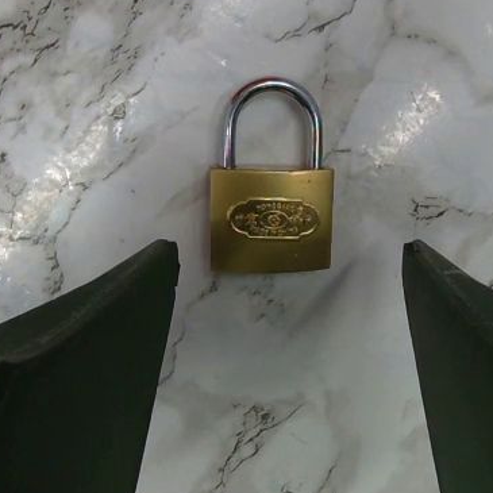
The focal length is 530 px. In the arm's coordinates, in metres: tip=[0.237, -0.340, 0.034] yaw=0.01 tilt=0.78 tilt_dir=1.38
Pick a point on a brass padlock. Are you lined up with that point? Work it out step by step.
Brass padlock: at (270, 212)
Spot straight below the gripper: (284, 244)
Gap right in the picture ≈ -0.004 m
Gap up in the picture ≈ 0.010 m
Picture right, in the arm's axes = (cos(yaw), sin(yaw)) = (cos(0.01), sin(0.01)) = (1.000, 0.010)
Picture up, in the arm's axes = (-sin(yaw), cos(yaw)) = (-0.010, 1.000)
Move = gap right × picture right + gap up × picture up = -0.004 × (1.000, 0.010) + 0.010 × (-0.010, 1.000) = (-0.004, 0.010) m
Target = tip + move = (0.237, -0.340) + (-0.004, 0.010) = (0.233, -0.330) m
Distance to move = √((-0.004)² + 0.010²) = 0.011 m
Lined up (within 0.02 m)? 0.011 < 0.02, so yes
